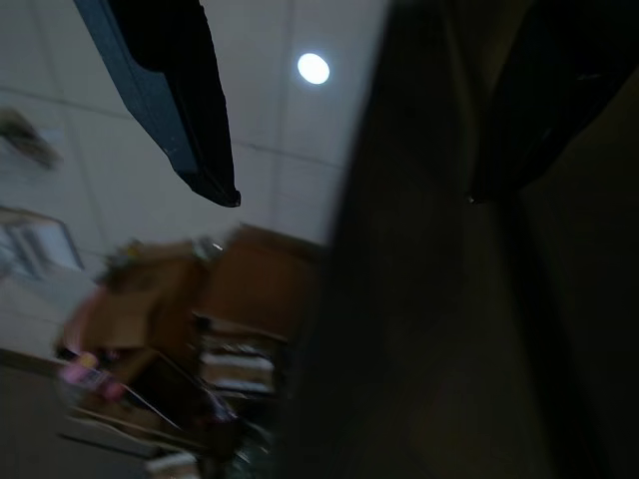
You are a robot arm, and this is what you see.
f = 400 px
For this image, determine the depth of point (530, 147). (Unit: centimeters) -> 8.4
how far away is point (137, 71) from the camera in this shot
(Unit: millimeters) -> 65
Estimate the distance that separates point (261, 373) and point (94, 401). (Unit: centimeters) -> 46.1
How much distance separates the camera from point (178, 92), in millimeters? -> 69
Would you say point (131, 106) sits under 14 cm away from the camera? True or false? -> true
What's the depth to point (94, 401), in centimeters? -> 106.2
